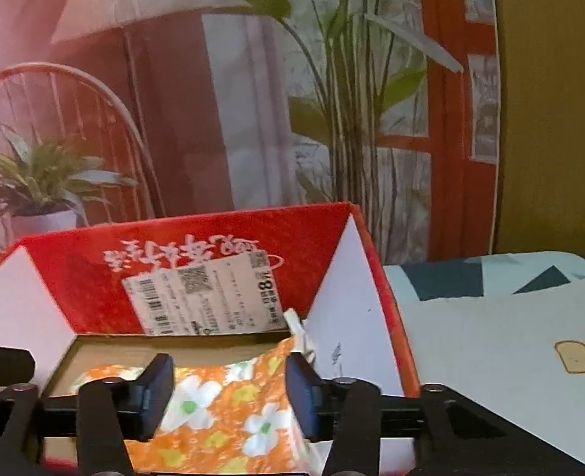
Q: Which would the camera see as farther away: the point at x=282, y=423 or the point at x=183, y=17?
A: The point at x=183, y=17
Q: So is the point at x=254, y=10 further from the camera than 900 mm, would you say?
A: No
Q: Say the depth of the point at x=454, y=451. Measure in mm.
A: 63 mm
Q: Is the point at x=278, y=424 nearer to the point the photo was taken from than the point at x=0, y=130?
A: Yes
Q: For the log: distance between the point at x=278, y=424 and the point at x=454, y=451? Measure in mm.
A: 163 mm
